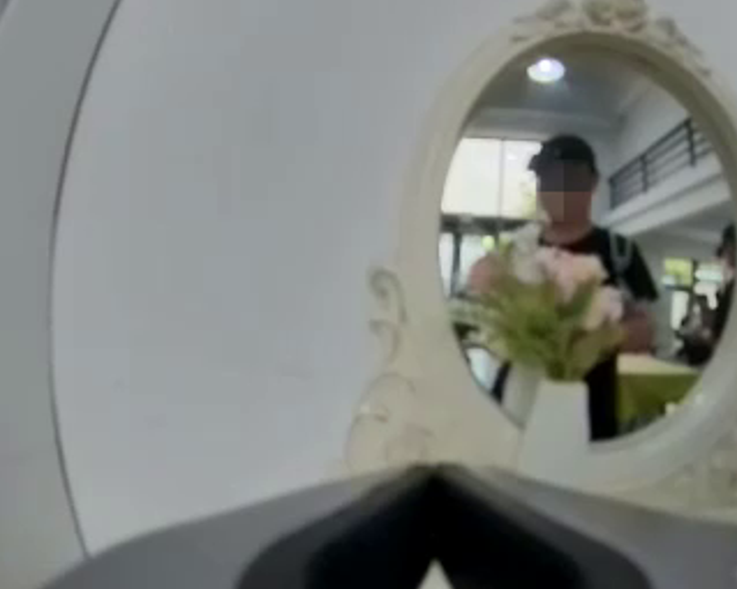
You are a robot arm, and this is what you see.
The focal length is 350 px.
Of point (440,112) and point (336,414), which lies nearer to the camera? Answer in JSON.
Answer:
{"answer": "point (440,112)"}
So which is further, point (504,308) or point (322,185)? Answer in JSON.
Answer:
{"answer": "point (322,185)"}
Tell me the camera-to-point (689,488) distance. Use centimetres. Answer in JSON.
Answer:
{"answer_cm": 31.6}
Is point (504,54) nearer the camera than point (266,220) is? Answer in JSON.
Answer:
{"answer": true}
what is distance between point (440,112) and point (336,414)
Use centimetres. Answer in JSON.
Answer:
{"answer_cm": 42.0}
